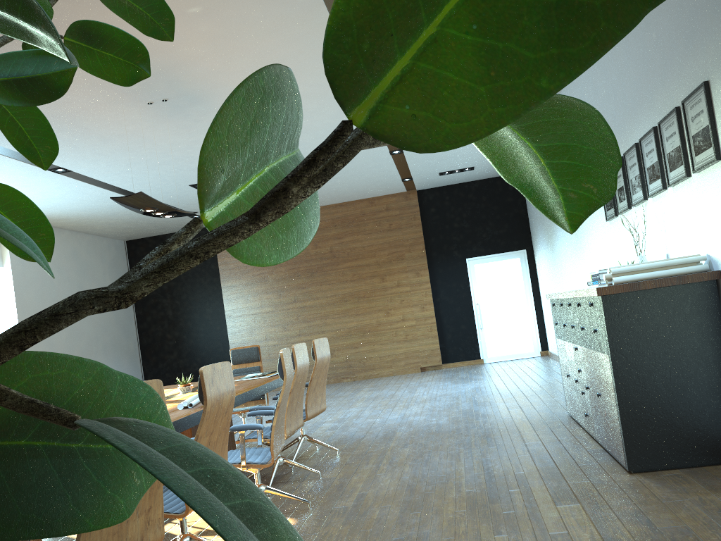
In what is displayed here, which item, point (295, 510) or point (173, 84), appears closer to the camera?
point (295, 510)

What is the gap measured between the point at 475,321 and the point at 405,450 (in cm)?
726

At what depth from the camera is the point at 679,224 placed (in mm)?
4545

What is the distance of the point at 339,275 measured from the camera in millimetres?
13015

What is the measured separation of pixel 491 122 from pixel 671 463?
434 cm

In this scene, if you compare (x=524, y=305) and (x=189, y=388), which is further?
(x=524, y=305)

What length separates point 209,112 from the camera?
6798mm

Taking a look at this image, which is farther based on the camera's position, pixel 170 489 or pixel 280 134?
pixel 280 134

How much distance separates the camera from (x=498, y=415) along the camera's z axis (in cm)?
675

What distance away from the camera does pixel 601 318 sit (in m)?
4.17

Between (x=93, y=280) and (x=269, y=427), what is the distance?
8513 millimetres

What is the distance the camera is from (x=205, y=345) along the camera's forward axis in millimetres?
13554

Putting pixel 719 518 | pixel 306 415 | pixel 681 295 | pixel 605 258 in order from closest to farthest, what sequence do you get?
1. pixel 719 518
2. pixel 681 295
3. pixel 306 415
4. pixel 605 258

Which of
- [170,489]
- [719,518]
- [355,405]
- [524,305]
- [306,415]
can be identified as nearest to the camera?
[170,489]

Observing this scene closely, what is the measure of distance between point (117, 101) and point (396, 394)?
585cm

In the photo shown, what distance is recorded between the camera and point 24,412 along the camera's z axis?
303mm

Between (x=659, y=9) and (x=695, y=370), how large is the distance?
249 cm

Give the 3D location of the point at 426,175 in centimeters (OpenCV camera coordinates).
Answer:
(122, -230, 1154)

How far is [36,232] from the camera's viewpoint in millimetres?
1050

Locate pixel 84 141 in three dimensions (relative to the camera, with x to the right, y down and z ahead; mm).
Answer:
(-3157, -1810, 7143)

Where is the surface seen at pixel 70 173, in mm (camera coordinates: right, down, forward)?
(-3870, -1674, 8311)

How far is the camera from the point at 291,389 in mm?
4957

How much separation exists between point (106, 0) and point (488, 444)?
15.7ft
